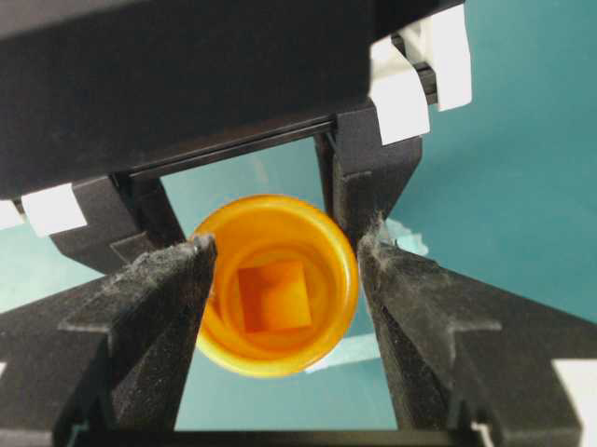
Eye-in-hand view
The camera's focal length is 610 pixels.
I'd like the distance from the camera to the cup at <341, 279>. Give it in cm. 17.9 cm
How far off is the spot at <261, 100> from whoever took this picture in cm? 7.8 cm
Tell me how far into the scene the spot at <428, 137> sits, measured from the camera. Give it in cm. 32.1 cm
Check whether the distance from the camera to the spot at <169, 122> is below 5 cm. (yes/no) No
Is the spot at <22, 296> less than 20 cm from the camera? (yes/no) No
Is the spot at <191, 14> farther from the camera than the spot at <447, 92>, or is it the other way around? The spot at <447, 92>
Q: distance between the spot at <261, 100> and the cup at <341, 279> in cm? 10.7 cm
